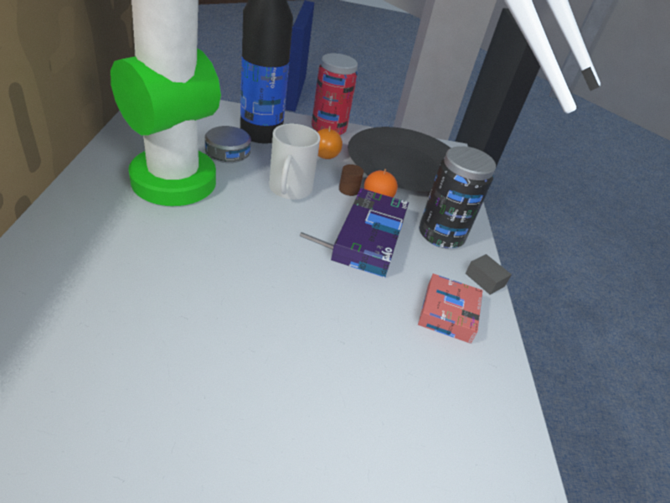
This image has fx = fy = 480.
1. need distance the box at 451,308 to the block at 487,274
A string stretched from the box at 451,308 to the block at 487,274 would measure 10.8 cm.
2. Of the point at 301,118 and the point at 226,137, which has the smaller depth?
Comparing the point at 301,118 with the point at 226,137, the nearer to the camera is the point at 226,137.
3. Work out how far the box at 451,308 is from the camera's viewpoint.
Along the camera's viewing axis, the box at 451,308 is 66.2 cm out.
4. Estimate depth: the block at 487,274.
The photo places the block at 487,274 at a depth of 73.0 cm.
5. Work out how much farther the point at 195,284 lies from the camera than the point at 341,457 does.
The camera's distance to the point at 195,284 is greater than its distance to the point at 341,457 by 14.8 cm.
